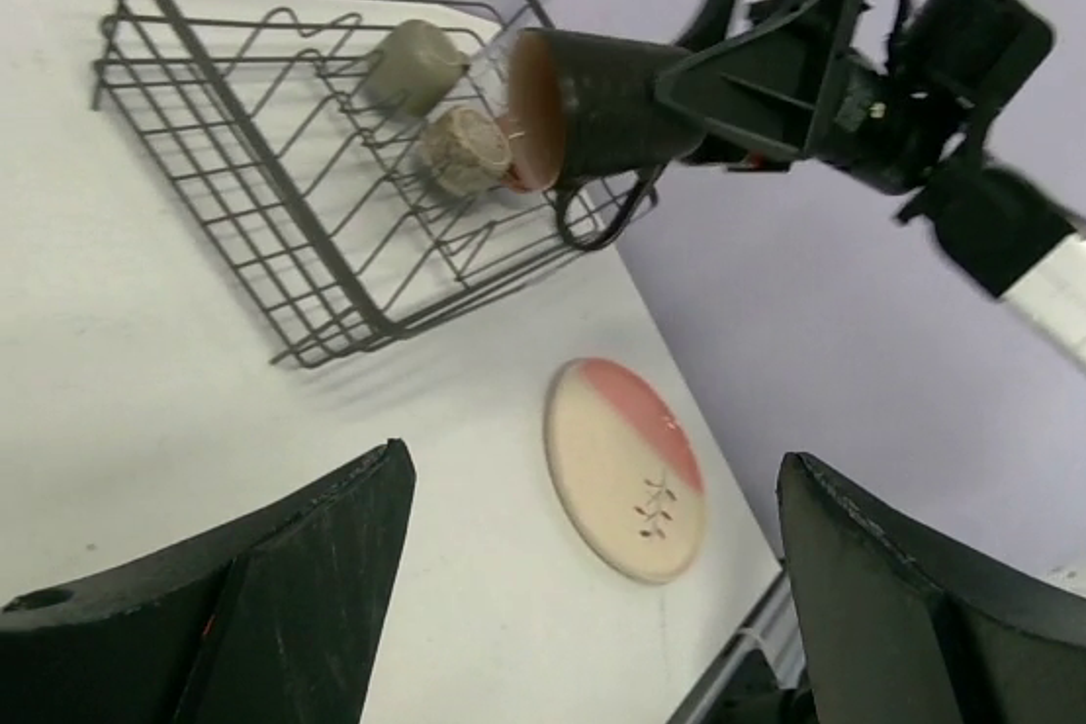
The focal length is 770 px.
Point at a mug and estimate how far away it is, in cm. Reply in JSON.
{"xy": [607, 98], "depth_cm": 32.2}
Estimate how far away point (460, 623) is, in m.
0.482
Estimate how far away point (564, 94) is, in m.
0.311
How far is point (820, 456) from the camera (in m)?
0.847
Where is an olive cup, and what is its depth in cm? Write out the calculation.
Position in the image: (411, 65)
Edges: (375, 106), (446, 36)
Span in the image = √((446 - 375)² + (106 - 36)²) = 100 px
Physical span ≈ 8.0 cm
Depth = focal length · physical span / span in the image = 770 · 8.0 / 100 = 61.6 cm
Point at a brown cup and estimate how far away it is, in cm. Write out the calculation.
Position in the image: (466, 149)
Edges: (441, 117), (492, 189)
Span in the image = √((492 - 441)² + (189 - 117)²) = 88 px
Physical span ≈ 7.0 cm
Depth = focal length · physical span / span in the image = 770 · 7.0 / 88 = 61.2 cm
